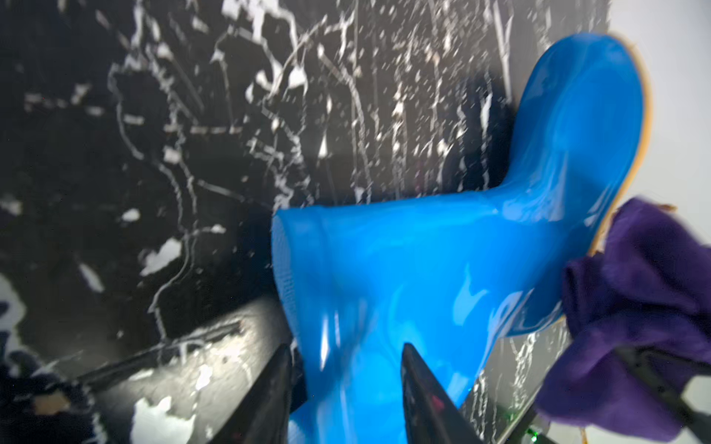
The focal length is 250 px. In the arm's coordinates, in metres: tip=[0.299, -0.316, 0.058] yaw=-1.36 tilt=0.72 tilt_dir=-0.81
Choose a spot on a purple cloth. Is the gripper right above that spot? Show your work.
Purple cloth: pixel (638, 290)
Where the gripper would land: (337, 348)
Gap right in the image ≈ 0.172 m
Gap up in the image ≈ 0.001 m
Image right, in the arm's axes = (cos(yaw), sin(yaw)) = (cos(-1.36), sin(-1.36)) = (0.209, -0.978)
Image up, in the arm's axes = (-sin(yaw), cos(yaw)) = (0.978, 0.209)
Move = gap right × image right + gap up × image up = 0.172 × (0.209, -0.978) + 0.001 × (0.978, 0.209) = (0.037, -0.168) m
New position = tip + move = (0.299, -0.316) + (0.037, -0.168) = (0.336, -0.484) m
Length of the move = √(0.037² + (-0.168)²) = 0.172 m
Lined up (within 0.02 m)? 0.172 ≥ 0.02, so no
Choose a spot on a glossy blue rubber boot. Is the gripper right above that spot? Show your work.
Glossy blue rubber boot: pixel (438, 272)
Where the gripper would land: (337, 348)
Gap right in the image ≈ 0.068 m
Gap up in the image ≈ 0.016 m
Image right, in the arm's axes = (cos(yaw), sin(yaw)) = (cos(-1.36), sin(-1.36)) = (0.209, -0.978)
Image up, in the arm's axes = (-sin(yaw), cos(yaw)) = (0.978, 0.209)
Move = gap right × image right + gap up × image up = 0.068 × (0.209, -0.978) + 0.016 × (0.978, 0.209) = (0.030, -0.063) m
New position = tip + move = (0.299, -0.316) + (0.030, -0.063) = (0.329, -0.379) m
Length of the move = √(0.030² + (-0.063)²) = 0.070 m
Lined up (within 0.02 m)? 0.070 ≥ 0.02, so no
